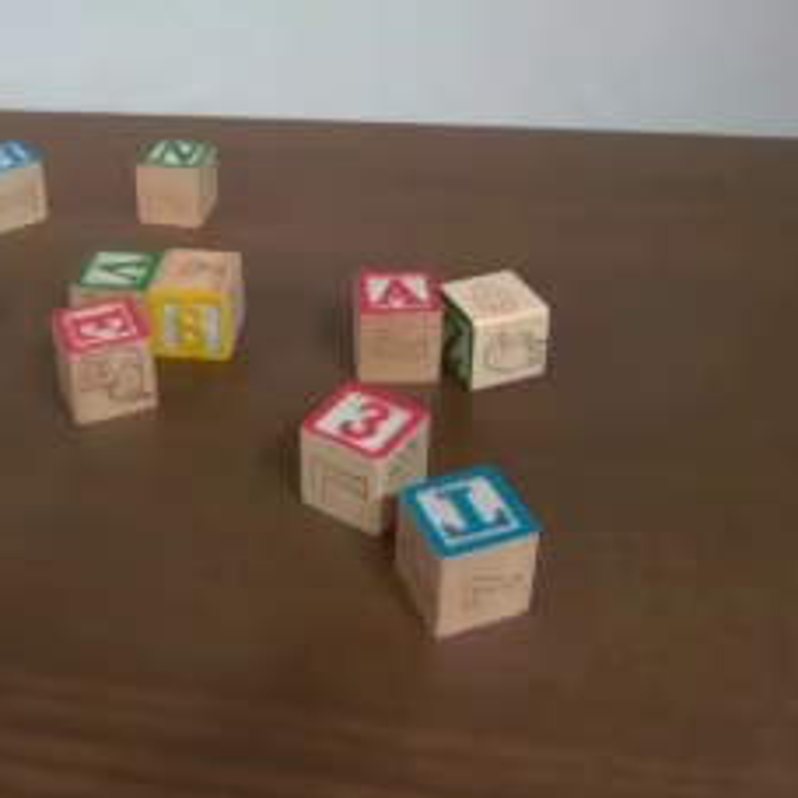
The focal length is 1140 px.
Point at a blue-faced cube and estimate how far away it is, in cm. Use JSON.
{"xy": [463, 519], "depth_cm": 31.5}
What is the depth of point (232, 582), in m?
0.336
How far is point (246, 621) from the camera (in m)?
0.324
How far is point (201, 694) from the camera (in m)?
0.301
